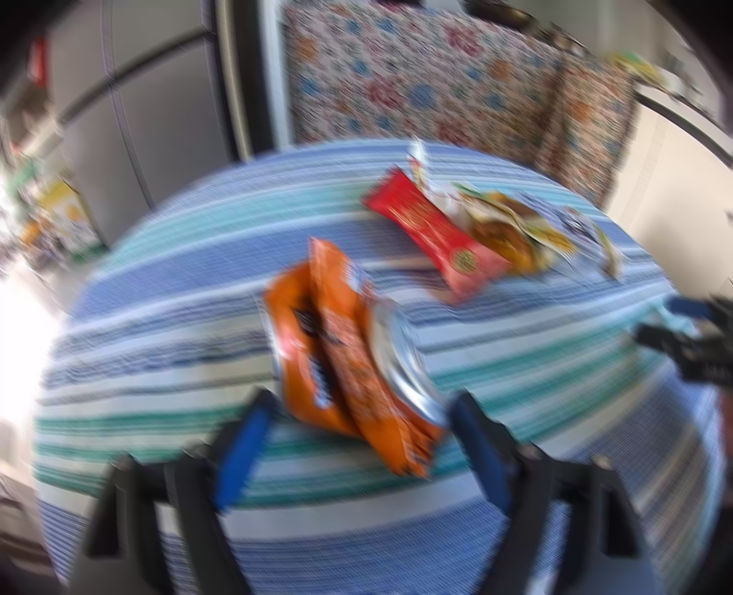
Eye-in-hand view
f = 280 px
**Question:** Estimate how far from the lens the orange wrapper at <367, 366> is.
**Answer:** 9.8cm

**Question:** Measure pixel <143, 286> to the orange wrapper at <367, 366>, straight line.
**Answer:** 18.2cm

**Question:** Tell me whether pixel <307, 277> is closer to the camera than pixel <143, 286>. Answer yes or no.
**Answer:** yes

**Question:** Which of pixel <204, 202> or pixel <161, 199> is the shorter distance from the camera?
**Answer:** pixel <204, 202>

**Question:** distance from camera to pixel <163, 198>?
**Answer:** 82.5cm

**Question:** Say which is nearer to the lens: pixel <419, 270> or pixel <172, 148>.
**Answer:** pixel <419, 270>

